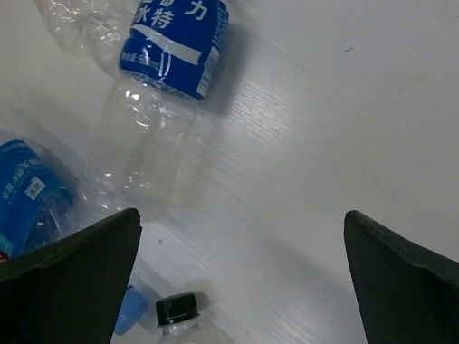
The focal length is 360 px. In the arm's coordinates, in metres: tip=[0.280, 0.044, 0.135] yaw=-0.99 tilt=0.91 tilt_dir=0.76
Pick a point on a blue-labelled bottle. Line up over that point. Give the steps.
Blue-labelled bottle: at (17, 202)
Going straight down, the gripper lands at: (283, 200)
Error right in the image ≈ -0.204 m
Error up in the image ≈ -0.003 m
Image right, in the arm's axes = (cos(yaw), sin(yaw)) = (cos(-0.99), sin(-0.99)) = (0.549, -0.836)
Image up, in the arm's axes = (-sin(yaw), cos(yaw)) = (0.836, 0.549)
Move = error right × image right + error up × image up = -0.204 × (0.549, -0.836) + (-0.003) × (0.836, 0.549) = (-0.115, 0.169) m
New position = tip + move = (0.280, 0.044) + (-0.115, 0.169) = (0.165, 0.213) m
Distance to move = √((-0.115)² + 0.169²) = 0.204 m
Lined up already (within 0.02 m)? 0.204 ≥ 0.02, so no
